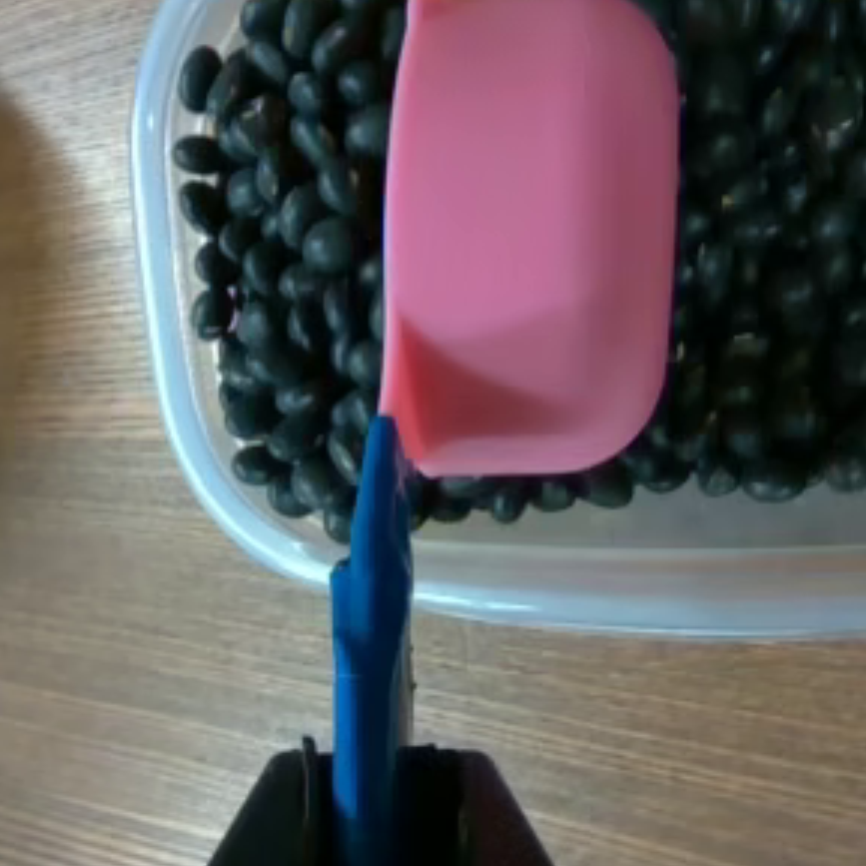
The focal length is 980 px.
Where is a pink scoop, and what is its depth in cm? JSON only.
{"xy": [534, 106], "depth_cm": 12.5}
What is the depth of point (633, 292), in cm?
12.7
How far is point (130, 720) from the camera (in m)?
0.297
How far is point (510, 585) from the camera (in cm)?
15.2
